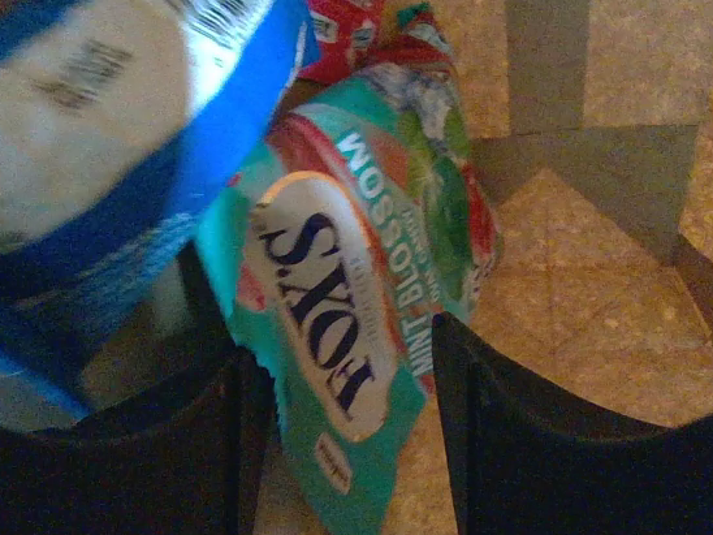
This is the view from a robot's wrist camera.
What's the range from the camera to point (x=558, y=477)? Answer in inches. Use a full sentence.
Seen from the camera, point (x=558, y=477) lies at a depth of 2.1 inches.
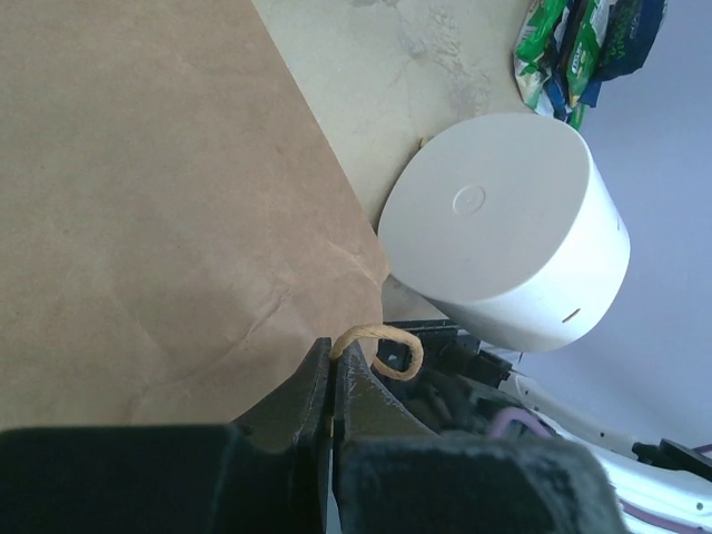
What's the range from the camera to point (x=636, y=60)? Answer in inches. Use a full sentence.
Seen from the camera, point (x=636, y=60) lies at a depth of 22.9 inches.
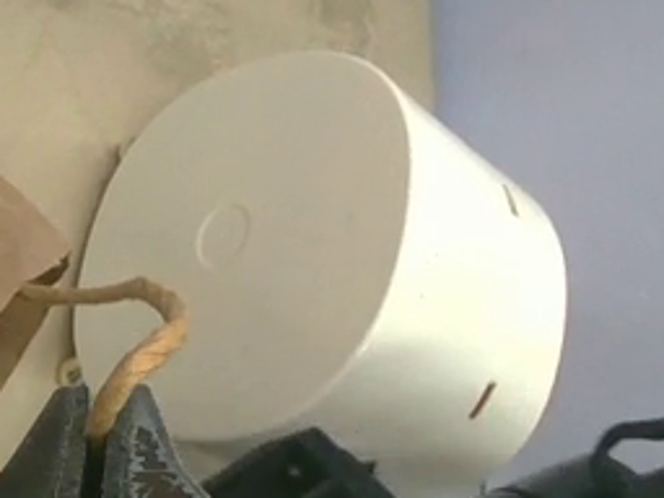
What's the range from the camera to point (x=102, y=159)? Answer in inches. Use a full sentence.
Seen from the camera, point (x=102, y=159) lies at a depth of 25.8 inches.
